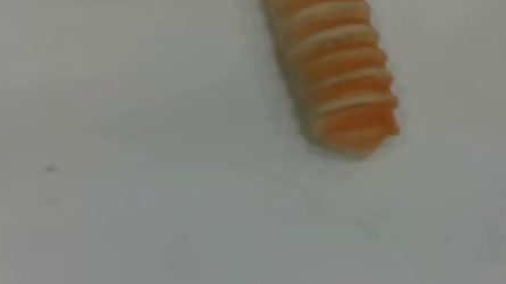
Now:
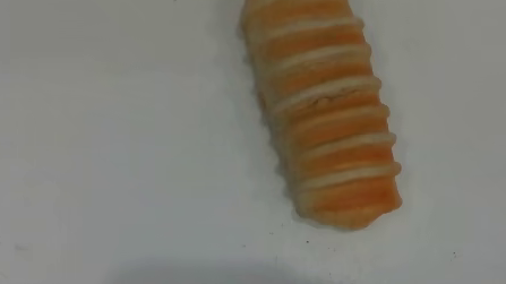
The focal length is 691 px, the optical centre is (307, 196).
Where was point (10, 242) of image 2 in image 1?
[73, 169]
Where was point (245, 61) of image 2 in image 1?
[264, 28]
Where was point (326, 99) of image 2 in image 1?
[332, 41]
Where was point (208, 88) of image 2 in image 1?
[234, 49]
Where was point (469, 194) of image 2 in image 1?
[455, 132]
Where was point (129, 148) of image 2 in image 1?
[170, 96]
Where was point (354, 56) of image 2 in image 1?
[356, 10]
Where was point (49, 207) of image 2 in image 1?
[105, 142]
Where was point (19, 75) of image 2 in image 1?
[81, 39]
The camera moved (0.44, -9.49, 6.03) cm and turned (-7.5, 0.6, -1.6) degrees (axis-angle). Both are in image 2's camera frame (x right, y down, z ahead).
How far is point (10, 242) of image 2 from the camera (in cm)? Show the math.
In image 1: (73, 169)
Lens distortion: small
With the camera's turn undone = (73, 169) rotated by (7.5, -0.6, 1.6) degrees = (64, 70)
Parallax in y = 70 - 242 = -172 px
Pixels from centre = 70 - 196 = -126 px
Depth = (focal length * move down - pixels from centre * move ahead) / parallax = (691 * (-9.49) - (-126) * 6.03) / (-172) = (-6557.59 - (-759.78)) / (-172) = -5797.81 / (-172) = 33.7 cm
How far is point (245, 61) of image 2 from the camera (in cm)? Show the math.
In image 1: (264, 28)
Lens distortion: small
With the camera's turn undone = (264, 28) rotated by (7.5, -0.6, 1.6) degrees = (261, -73)
Parallax in y = -73 - 61 = -134 px
Pixels from centre = -73 - 196 = -269 px
Depth = (focal length * move down - pixels from centre * move ahead) / parallax = (691 * (-9.49) - (-269) * 6.03) / (-134) = (-6557.59 - (-1622.07)) / (-134) = -4935.52 / (-134) = 36.8 cm
